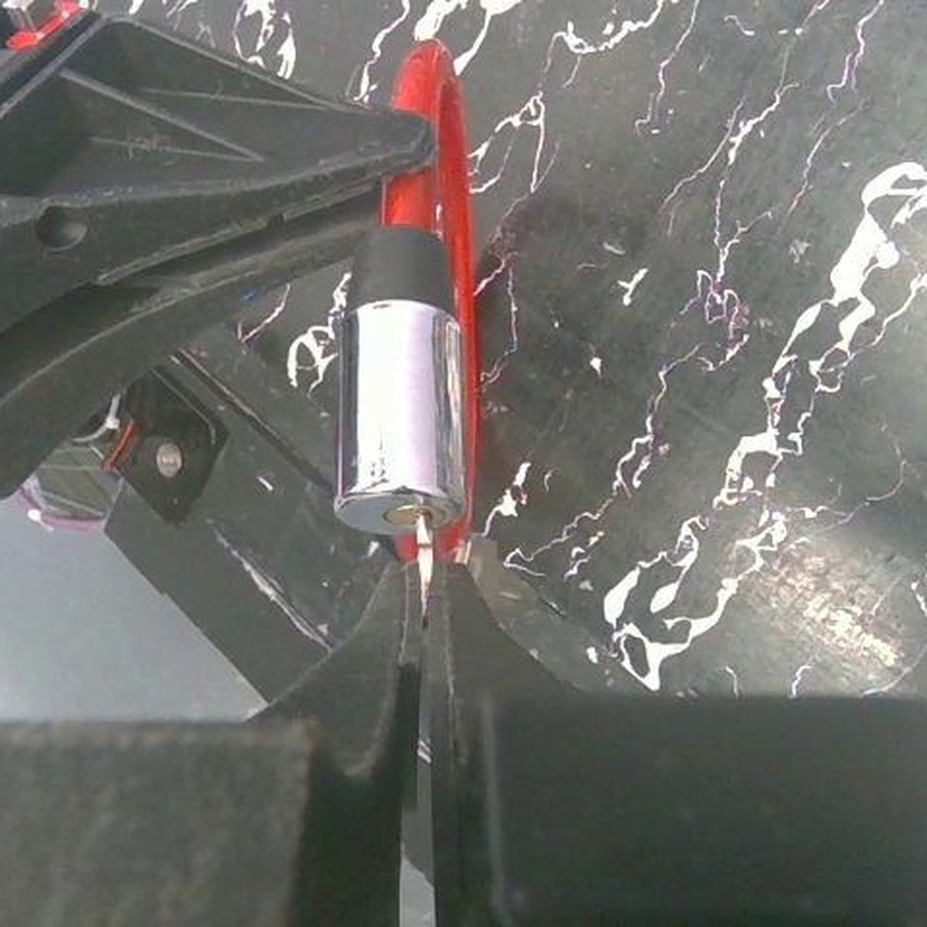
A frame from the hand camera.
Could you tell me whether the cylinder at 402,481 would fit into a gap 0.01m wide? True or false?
false
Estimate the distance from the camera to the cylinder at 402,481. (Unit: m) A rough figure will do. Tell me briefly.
The depth is 0.15m.
